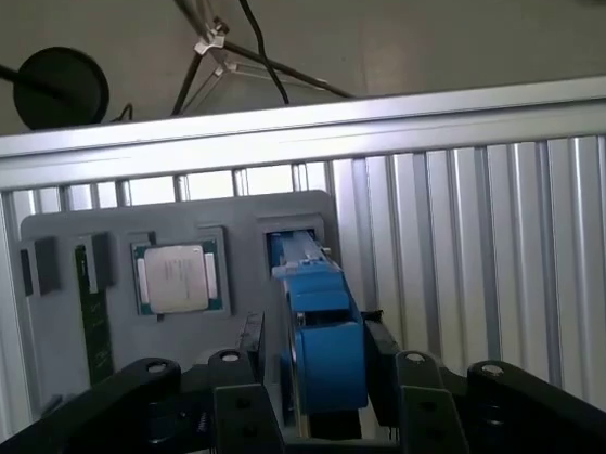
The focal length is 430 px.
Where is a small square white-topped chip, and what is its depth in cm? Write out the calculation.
Position in the image: (176, 275)
Edge pixels: (173, 246), (179, 311)
Apparent size = sqrt((179 - 173)^2 + (311 - 246)^2) = 65 px
Real size ≈ 4.2 cm
Distance = focal length * real size / apparent size = 430 * 4.2 / 65 = 27.8 cm
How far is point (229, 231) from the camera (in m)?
0.276
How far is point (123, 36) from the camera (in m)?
1.085
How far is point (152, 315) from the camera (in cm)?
28.0
